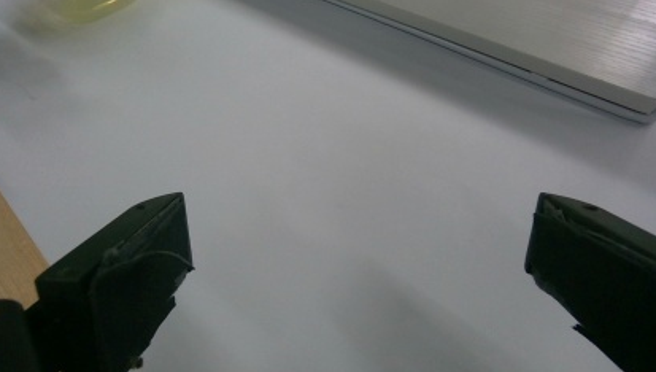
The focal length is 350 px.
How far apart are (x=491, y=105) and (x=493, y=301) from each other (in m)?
0.11

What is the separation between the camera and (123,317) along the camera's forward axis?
0.06 m

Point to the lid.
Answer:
(84, 2)

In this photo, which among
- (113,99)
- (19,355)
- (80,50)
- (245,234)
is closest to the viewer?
(19,355)

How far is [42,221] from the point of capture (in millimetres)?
175

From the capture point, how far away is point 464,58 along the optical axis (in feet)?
0.73

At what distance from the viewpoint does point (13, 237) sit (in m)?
0.17

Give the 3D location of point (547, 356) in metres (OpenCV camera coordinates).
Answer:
(0.081, 0.063, 0.127)

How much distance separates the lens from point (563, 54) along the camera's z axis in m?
0.20

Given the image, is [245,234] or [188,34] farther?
[188,34]

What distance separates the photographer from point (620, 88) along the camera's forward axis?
0.587ft

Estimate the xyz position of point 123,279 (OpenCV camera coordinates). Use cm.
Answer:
(-3.8, 1.7, 6.3)

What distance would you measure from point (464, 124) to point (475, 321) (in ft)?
0.35

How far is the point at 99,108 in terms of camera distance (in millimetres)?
221

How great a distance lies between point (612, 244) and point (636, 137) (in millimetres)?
158

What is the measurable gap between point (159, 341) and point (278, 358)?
0.05m

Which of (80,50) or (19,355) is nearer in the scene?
(19,355)

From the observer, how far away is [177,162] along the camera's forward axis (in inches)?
7.54
